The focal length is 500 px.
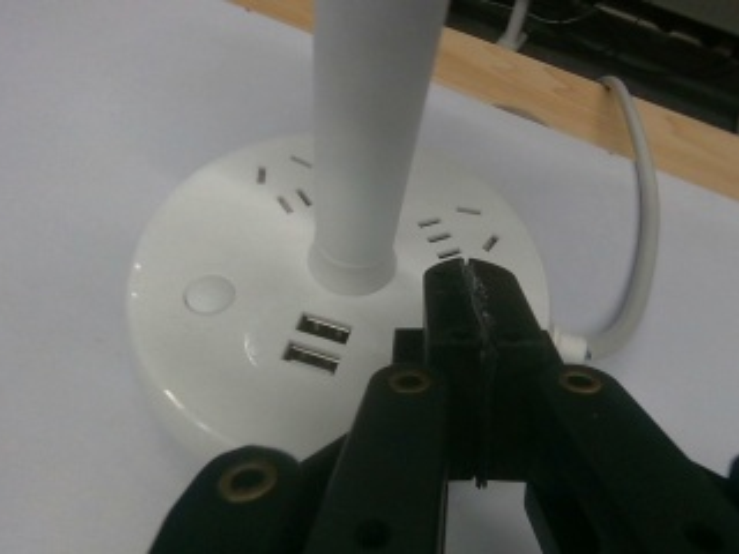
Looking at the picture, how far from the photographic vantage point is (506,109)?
280mm

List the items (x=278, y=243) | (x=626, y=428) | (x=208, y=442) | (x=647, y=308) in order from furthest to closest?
1. (x=647, y=308)
2. (x=278, y=243)
3. (x=208, y=442)
4. (x=626, y=428)

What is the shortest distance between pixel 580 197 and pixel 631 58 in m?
1.833

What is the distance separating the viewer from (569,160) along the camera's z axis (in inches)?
8.85

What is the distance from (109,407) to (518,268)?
0.395 ft

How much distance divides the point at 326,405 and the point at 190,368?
0.032m

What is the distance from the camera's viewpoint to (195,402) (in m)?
0.115

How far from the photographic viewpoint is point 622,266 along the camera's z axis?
18.9cm

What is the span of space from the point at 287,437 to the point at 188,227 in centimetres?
6.7

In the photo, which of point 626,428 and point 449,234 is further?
point 449,234

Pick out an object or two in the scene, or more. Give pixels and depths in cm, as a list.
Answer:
- round button (211, 292): 13.2 cm
- straight stem (372, 139): 9.9 cm

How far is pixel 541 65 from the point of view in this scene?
311 mm

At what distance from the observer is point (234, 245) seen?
0.141 metres

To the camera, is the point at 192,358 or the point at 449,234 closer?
the point at 192,358

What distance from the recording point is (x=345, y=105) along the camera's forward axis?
9.4cm

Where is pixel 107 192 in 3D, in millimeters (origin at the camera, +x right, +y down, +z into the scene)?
(-93, -30, 187)

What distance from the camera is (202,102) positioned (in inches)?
8.74

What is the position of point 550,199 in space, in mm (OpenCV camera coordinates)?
(77, -33, 208)
